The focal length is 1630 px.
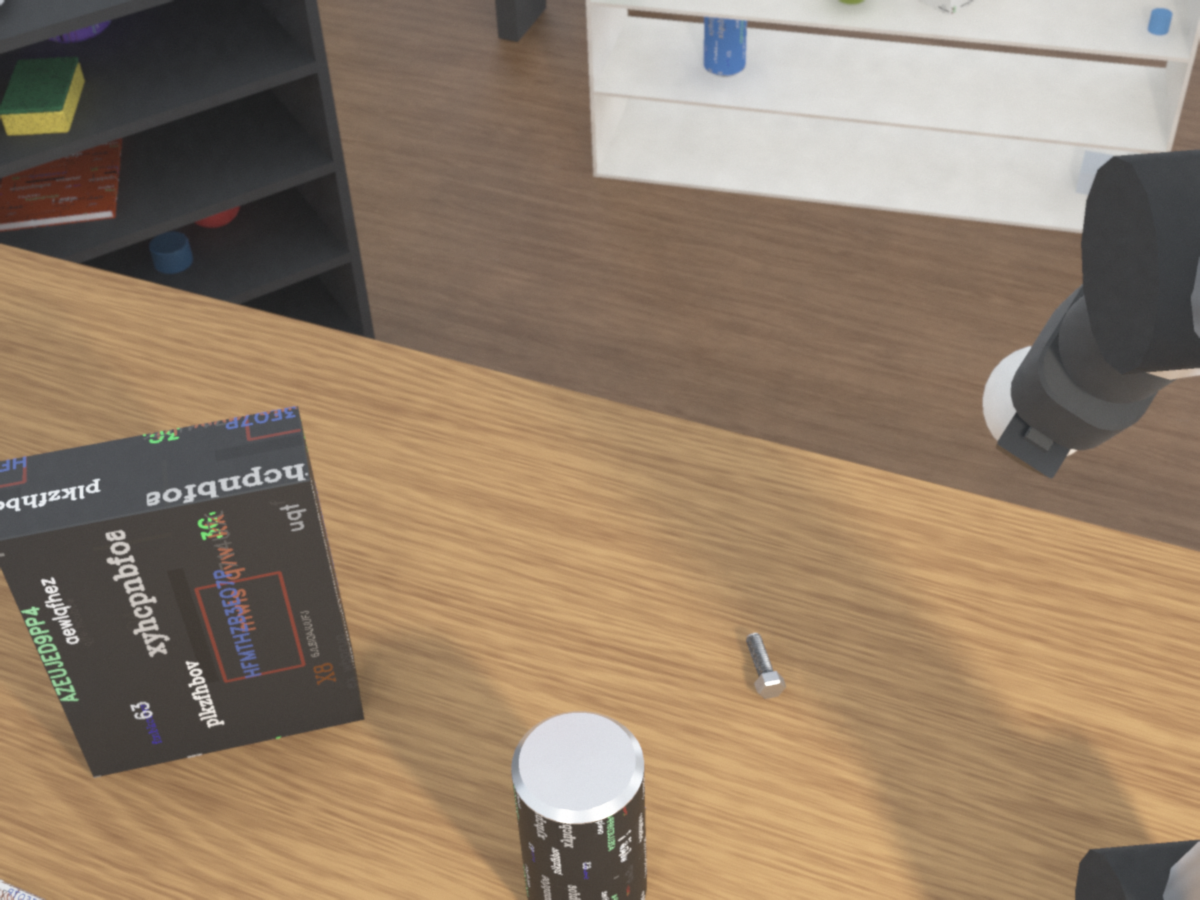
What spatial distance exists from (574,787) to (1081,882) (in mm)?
247

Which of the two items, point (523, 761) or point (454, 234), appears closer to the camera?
point (523, 761)

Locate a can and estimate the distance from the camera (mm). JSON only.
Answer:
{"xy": [581, 809], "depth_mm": 786}

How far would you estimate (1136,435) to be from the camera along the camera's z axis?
2172 mm

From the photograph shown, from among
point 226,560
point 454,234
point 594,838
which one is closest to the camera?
point 594,838

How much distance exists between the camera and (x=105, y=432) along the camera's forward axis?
1163 millimetres

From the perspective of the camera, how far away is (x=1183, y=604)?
101.9 cm

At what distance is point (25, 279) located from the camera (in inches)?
50.84

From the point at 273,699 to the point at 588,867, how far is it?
23.3cm

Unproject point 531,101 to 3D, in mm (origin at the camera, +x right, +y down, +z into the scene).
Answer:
(-117, -598, 2794)

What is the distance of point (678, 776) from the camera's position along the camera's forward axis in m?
0.942

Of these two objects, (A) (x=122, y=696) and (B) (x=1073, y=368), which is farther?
(A) (x=122, y=696)

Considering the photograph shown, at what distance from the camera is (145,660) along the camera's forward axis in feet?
2.935

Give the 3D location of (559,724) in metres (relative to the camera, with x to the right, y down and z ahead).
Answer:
(-0.020, 0.138, 0.822)

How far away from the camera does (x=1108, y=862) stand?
2.416 feet

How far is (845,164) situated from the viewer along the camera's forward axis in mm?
2622

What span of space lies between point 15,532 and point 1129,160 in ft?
1.810

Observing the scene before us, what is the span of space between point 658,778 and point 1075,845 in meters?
0.234
